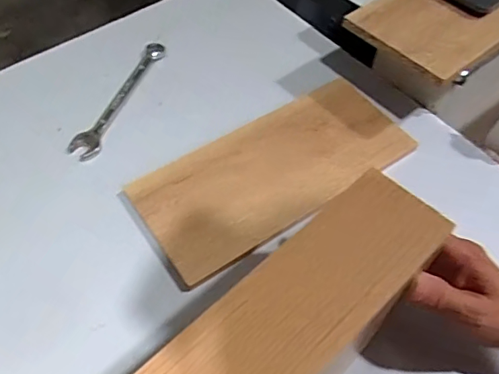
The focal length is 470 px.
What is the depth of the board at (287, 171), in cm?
50.3
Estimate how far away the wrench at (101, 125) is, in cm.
55.9
